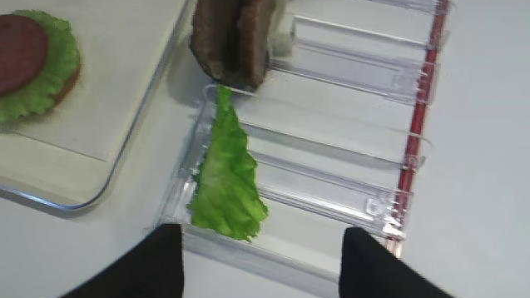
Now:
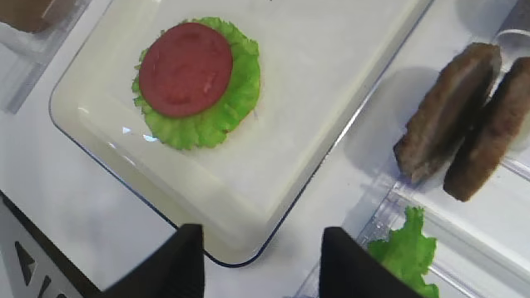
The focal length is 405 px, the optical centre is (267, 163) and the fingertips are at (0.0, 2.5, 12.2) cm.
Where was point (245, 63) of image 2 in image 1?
[60, 38]
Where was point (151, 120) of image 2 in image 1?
out of view
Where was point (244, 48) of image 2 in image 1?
[56, 28]
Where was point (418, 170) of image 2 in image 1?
[215, 63]
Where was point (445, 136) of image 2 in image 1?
[229, 36]
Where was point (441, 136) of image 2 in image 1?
[224, 34]
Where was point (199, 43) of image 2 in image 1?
[11, 29]
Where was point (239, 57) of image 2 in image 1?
[53, 35]
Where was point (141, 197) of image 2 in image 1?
out of view
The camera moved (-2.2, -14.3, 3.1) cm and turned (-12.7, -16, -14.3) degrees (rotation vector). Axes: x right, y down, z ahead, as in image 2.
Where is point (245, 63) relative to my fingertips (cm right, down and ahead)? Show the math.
Same point in image 1: (60, 38)
Lens distortion: small
With the camera's turn undone = (60, 38) rotated by (12.7, 16, 14.3) degrees = (221, -88)
Shift in y = -88 - 63 = -151 px
Pixels from centre = -88 - 163 = -251 px
Depth = (focal length * move down - pixels from centre * move ahead) / shift = (405 * (-14.3) - (-251) * 3.1) / (-151) = (-5791.5 - (-778.1)) / (-151) = -5013.4 / (-151) = 33.2 cm
Right of the camera = (x - centre x) * depth / focal length = (245 - 267) * 33.2 / 405 = -1.8 cm
Down from the camera = (y - centre y) * depth / focal length = (63 - 163) * 33.2 / 405 = -8.2 cm
Offset = (right, down, depth) - fingertips = (-1.8, -8.2, 33.2) - (0.0, 2.5, 12.2) = (-1.8, -10.7, 21.0) cm
Is that point where the fingertips would close? no
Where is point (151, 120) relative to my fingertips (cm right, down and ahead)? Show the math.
Same point in image 1: out of view, so can't triangulate
Depth ≈ 34.5 cm
Right of the camera = (x - centre x) * depth / focal length = (151 - 267) * 34.5 / 405 = -9.9 cm
Down from the camera = (y - centre y) * depth / focal length = (120 - 163) * 34.5 / 405 = -3.7 cm
Offset = (right, down, depth) - fingertips = (-9.9, -3.7, 34.5) - (0.0, 2.5, 12.2) = (-9.9, -6.2, 22.3) cm
Is that point where the fingertips would close? no
